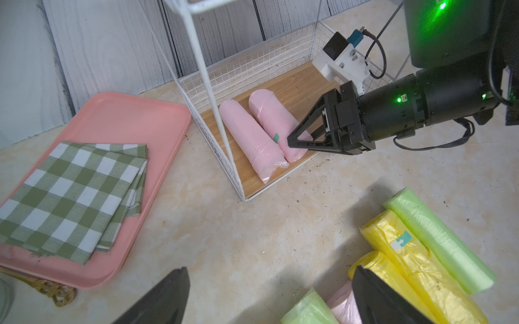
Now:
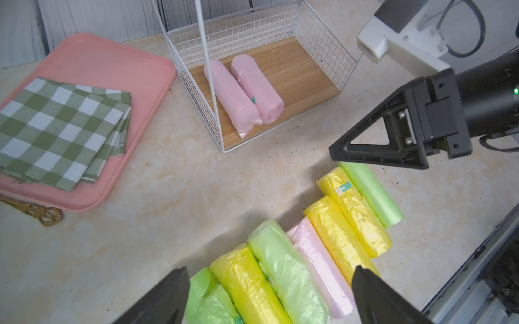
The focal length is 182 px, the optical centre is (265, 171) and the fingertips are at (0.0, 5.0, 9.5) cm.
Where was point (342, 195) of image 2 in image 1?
[401, 251]
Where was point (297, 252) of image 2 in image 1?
out of view
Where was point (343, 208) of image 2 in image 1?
[405, 269]
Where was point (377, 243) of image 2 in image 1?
[464, 322]
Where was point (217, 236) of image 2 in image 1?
[243, 310]
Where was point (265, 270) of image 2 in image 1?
out of view
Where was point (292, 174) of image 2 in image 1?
[328, 219]
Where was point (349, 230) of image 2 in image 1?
[419, 303]
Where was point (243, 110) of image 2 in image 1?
[265, 153]
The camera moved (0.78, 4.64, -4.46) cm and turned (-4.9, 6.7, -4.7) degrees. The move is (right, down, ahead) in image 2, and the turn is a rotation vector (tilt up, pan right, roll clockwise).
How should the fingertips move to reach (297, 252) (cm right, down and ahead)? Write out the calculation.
In image 1: out of view, so can't triangulate
Depth by eye ~ 24.4 cm
Right of the camera ~ 4.2 cm
Down from the camera ~ 10.1 cm
Offset = (right, down, depth) - fingertips = (4.2, 10.1, 24.4) - (0.0, 5.0, 9.5) = (4.2, 5.1, 14.9) cm
Is that point where the fingertips would close? no
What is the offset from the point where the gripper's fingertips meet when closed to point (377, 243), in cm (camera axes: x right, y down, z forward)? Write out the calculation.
In image 1: (464, 322)
Lens distortion: small
Without the rotation = (464, 322) rotated by (4.9, -6.7, 4.7) degrees = (403, 296)
Shift in y = 296 - 243 = 53 px
Pixels from centre = 296 - 171 = 125 px
Depth = (focal length * move down - pixels from centre * move ahead) / shift = (182 * 4.64 - 125 * (-4.46)) / 53 = (844.48 - (-557.5)) / 53 = 1401.98 / 53 = 26.5 cm
Right of the camera ~ 16.2 cm
Down from the camera ~ 9.7 cm
Offset = (right, down, depth) - fingertips = (16.2, 9.7, 26.5) - (0.0, 5.0, 9.5) = (16.2, 4.7, 17.0) cm
Is that point where the fingertips would close? no
